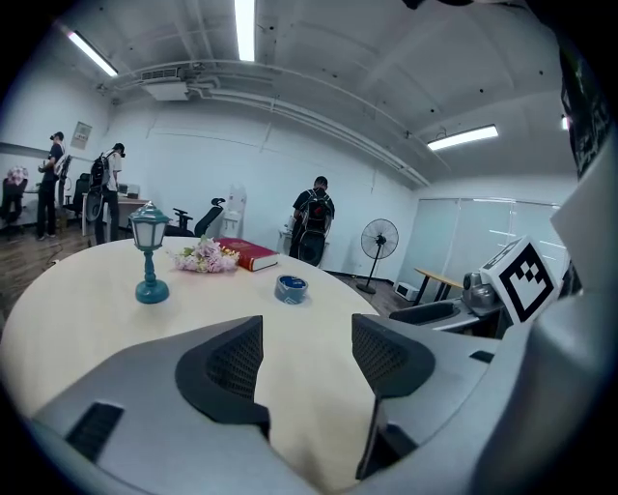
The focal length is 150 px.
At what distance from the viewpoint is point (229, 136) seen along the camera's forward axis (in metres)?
2.23

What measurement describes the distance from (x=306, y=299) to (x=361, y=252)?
10.571 feet

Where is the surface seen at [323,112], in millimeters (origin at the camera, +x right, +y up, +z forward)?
(308, 2662, 2279)

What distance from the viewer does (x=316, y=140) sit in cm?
267.7

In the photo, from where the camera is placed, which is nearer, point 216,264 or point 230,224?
point 216,264

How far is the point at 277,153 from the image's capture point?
2.54 meters

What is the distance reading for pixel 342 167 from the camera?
2922mm

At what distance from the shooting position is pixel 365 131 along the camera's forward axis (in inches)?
99.33

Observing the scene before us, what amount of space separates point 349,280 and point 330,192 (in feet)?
6.42

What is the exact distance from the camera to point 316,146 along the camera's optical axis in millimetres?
2701

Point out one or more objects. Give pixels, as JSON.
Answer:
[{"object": "tape", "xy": [291, 287]}]

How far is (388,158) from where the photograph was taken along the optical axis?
2670mm

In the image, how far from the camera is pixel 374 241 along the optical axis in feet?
9.41

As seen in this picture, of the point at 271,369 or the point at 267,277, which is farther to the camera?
the point at 267,277

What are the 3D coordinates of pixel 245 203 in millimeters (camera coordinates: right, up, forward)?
(-1176, 821, 2564)

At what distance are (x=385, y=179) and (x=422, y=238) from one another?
1747 mm

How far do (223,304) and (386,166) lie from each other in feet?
13.84
